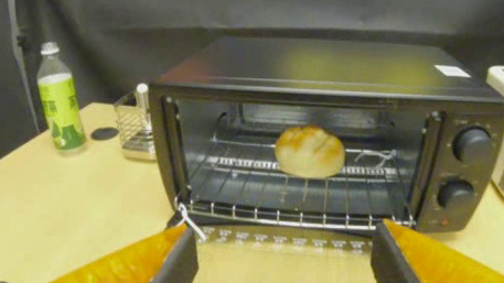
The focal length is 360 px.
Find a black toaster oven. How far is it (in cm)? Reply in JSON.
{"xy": [390, 95], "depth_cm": 28.3}
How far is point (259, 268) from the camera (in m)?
0.31
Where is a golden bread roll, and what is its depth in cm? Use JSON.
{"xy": [307, 148], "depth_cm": 35.1}
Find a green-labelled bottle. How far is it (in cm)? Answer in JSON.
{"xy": [52, 76], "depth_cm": 44.9}
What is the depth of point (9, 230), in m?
0.29
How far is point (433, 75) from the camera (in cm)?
33.6
